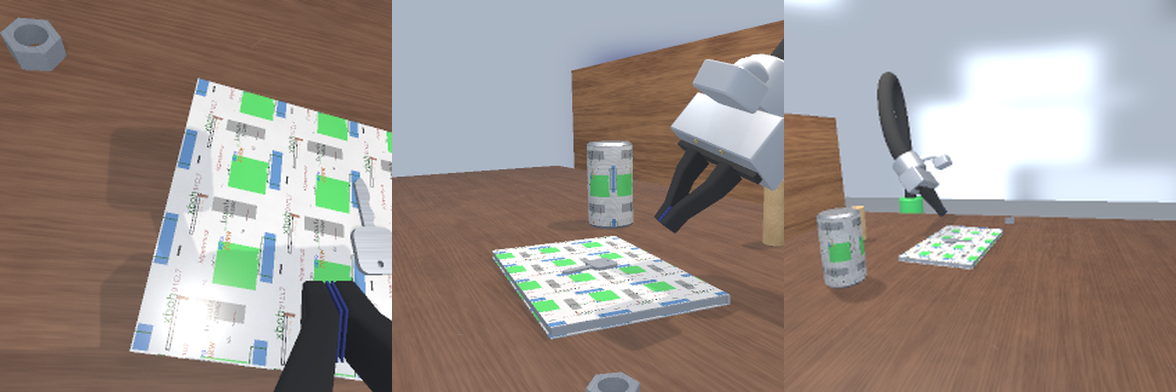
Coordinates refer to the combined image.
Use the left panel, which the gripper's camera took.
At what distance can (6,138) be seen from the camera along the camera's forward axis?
18.3cm

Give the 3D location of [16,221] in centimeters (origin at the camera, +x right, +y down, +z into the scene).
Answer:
(-8.3, 1.2, 16.6)

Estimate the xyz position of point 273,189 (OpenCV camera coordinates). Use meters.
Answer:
(0.045, -0.004, 0.178)

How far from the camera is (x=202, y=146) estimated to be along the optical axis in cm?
18.4

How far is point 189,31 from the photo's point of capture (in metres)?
0.232

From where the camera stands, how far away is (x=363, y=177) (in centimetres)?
18.8

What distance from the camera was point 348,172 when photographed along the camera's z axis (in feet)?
0.617

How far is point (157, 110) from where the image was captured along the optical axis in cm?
20.1

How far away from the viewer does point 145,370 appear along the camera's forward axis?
146 mm

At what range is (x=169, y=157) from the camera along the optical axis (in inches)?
7.44

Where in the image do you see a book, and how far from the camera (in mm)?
[298, 224], 171 mm

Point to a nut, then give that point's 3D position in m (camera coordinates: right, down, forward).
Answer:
(33, 36), at (-0.093, -0.094, 0.205)

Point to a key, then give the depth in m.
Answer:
[373,239], 0.168 m
